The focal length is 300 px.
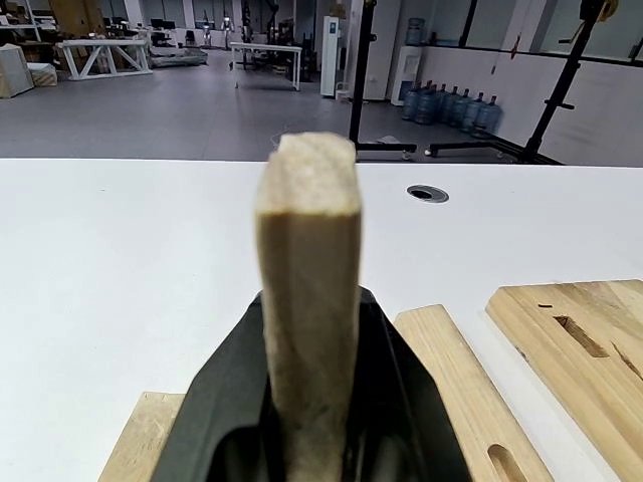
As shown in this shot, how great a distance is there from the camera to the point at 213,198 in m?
0.38

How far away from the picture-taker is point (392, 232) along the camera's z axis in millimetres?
347

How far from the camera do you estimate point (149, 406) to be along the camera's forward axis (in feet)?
0.52

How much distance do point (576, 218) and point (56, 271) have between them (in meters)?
0.59

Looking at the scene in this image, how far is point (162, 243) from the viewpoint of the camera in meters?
0.30

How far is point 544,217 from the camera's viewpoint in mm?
407

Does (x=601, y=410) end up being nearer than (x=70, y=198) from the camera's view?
Yes

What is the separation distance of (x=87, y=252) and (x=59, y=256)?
0.02m

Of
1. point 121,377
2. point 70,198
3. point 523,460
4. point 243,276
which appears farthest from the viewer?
point 70,198

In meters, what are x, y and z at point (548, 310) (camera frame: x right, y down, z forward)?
(0.159, 0.033, 0.214)

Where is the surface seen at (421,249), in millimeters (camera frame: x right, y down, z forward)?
(106, -14, 322)

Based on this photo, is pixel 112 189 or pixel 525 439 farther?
pixel 112 189

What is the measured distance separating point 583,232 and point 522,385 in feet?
0.96

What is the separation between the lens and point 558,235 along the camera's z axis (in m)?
0.37

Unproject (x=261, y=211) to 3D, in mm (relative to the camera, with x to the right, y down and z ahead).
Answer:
(-9, -8, 47)

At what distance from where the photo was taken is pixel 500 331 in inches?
9.27

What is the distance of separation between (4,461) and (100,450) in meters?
0.04

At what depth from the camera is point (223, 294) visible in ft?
0.81

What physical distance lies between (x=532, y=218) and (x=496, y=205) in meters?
0.05

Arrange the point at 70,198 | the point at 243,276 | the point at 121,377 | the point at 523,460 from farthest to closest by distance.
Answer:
1. the point at 70,198
2. the point at 243,276
3. the point at 121,377
4. the point at 523,460

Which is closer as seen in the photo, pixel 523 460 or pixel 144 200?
pixel 523 460

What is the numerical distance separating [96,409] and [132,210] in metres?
0.24

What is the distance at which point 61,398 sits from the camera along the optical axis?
0.557 ft
